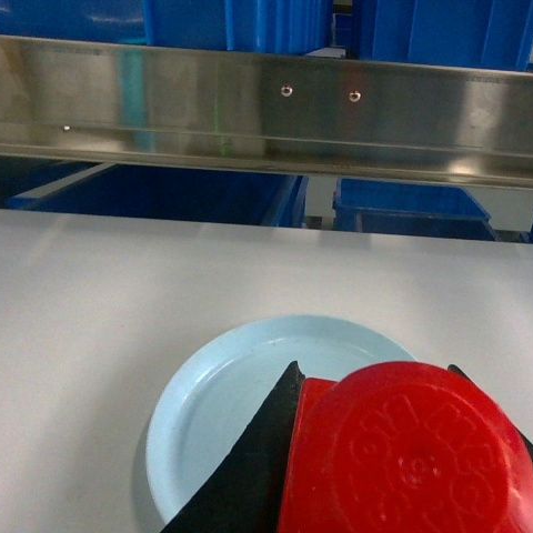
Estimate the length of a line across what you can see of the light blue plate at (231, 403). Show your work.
Real span ≈ 16.9 cm
Edges: (144, 462), (352, 323)
Span in pixels = √((352 - 144)² + (462 - 323)²) = 250 px
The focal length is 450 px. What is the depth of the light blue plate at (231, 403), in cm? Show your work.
Distance = focal length × real span / span in pixels = 450 × 16.9 / 250 = 30.4 cm
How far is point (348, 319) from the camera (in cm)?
38.0
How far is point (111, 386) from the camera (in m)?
0.310
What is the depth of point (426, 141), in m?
0.396
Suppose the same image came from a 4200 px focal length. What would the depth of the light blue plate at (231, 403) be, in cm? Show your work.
Distance = focal length × real span / span in pixels = 4200 × 16.9 / 250 = 283.9 cm
